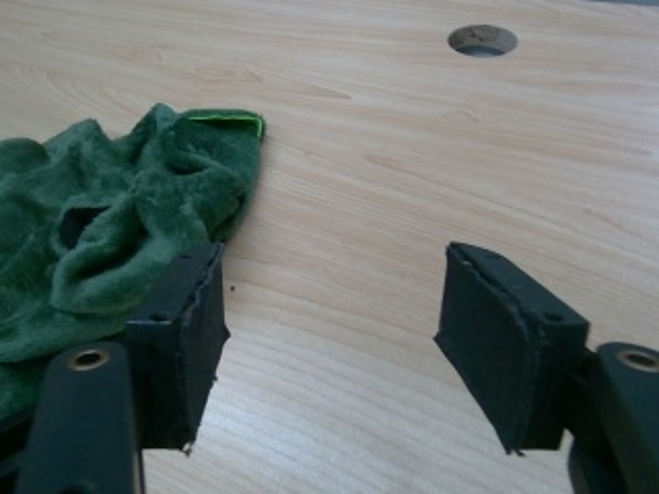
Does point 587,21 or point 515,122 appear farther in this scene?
point 587,21

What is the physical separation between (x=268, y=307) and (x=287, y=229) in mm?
48

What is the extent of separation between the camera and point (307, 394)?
0.18 meters

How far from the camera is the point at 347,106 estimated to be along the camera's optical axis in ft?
0.99

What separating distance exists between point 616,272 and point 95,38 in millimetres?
442

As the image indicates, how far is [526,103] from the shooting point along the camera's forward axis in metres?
0.29

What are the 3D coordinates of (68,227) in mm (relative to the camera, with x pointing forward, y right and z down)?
(210, -128, -10)

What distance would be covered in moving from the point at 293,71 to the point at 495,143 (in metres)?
0.16

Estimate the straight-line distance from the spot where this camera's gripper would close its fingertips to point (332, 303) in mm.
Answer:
94

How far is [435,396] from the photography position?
176 millimetres

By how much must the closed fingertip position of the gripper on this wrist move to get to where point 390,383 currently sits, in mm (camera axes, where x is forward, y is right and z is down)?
(67, 24, 48)

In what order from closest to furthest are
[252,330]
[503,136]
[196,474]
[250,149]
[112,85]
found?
1. [196,474]
2. [252,330]
3. [250,149]
4. [503,136]
5. [112,85]

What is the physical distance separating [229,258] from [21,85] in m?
0.28

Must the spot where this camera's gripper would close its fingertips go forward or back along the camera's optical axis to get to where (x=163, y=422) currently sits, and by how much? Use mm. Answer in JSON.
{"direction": "back", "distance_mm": 41}

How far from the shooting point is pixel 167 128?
0.867 ft

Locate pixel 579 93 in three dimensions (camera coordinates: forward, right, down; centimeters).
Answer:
(29.4, 15.8, -9.7)

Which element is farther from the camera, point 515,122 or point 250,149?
point 515,122

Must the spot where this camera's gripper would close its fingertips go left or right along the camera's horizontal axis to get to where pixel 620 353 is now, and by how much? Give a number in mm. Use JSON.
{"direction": "right", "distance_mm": 44}

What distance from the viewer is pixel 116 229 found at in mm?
179

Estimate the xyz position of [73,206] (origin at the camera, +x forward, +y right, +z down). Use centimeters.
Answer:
(21.0, -12.6, -2.0)

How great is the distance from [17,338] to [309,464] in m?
0.12

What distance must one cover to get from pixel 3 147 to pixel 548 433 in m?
0.29

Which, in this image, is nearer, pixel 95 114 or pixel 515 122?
pixel 515 122

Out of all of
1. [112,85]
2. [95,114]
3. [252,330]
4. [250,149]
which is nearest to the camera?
[252,330]

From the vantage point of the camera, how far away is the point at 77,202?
209 mm

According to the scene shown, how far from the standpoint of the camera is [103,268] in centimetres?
17.9

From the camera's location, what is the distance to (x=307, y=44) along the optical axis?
1.177ft
